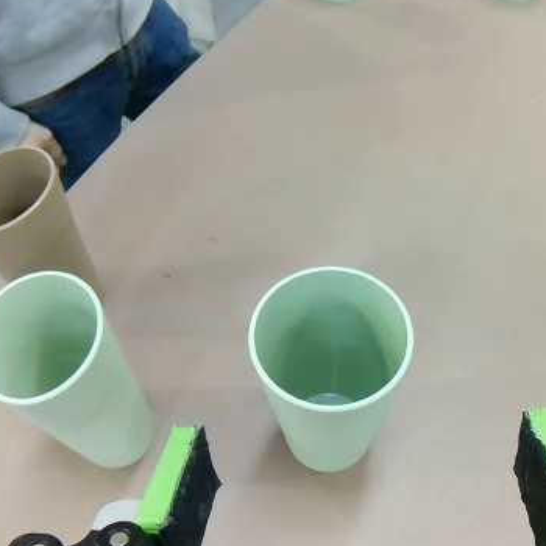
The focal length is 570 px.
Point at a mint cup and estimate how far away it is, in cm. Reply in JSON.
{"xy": [331, 331], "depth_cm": 36.1}
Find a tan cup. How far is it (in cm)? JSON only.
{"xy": [5, 205], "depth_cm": 41.5}
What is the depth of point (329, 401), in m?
0.423
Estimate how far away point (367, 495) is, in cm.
39.6
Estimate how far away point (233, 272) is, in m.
0.517
